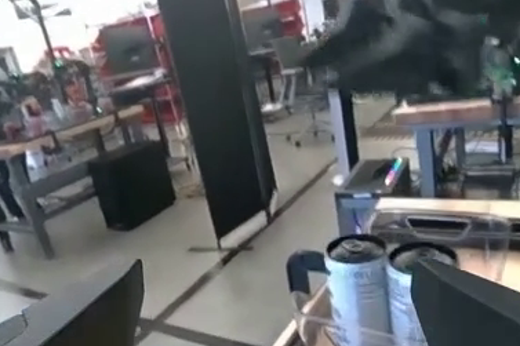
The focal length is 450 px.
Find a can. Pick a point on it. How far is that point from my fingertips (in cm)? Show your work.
Where the fingertips would meet: pixel (284, 280), depth ≈ 11.0 cm
Can: pixel (357, 251), depth ≈ 39.2 cm
Forward = object depth - fingertip depth = 39.2 - 11.0 = 28.2 cm
Right of the fingertips ≈ 9.1 cm
Down from the fingertips ≈ 2.4 cm
Straight-line distance = √(forward² + right² + down²) = √(28.2² + 9.1² + 2.4²) = 29.7 cm
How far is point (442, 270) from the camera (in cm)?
9.7
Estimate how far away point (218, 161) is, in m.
2.75
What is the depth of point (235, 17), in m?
2.85
